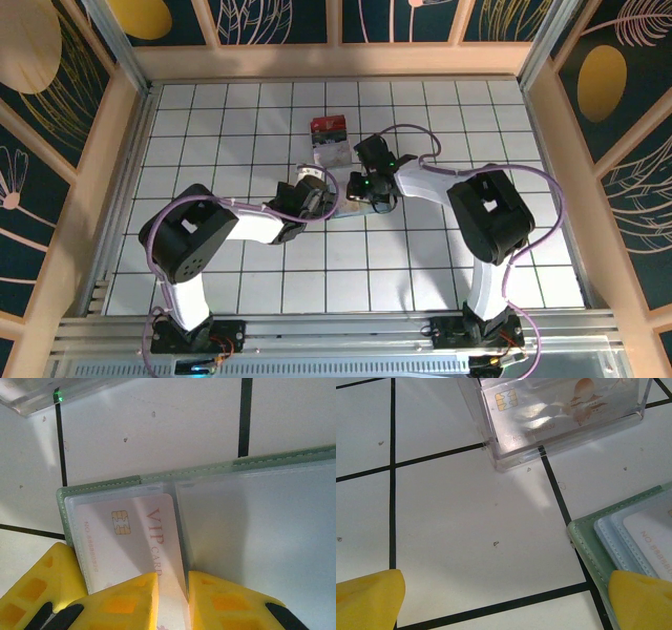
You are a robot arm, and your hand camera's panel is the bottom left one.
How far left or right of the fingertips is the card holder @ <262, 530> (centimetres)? 3.4 right
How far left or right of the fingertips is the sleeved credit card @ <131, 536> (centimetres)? 2.0 left
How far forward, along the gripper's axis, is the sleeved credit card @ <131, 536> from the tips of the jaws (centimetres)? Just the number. 1.7
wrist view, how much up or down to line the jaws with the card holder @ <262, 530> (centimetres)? 2.9 up
